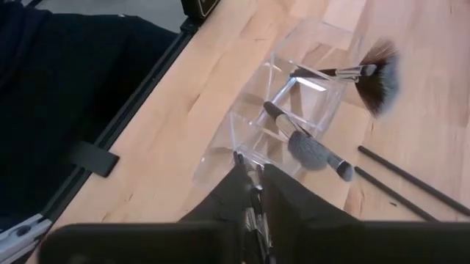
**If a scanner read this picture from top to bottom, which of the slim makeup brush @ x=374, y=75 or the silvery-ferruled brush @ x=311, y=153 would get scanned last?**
the silvery-ferruled brush

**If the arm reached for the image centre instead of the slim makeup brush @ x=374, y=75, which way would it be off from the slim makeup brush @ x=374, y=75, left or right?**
left

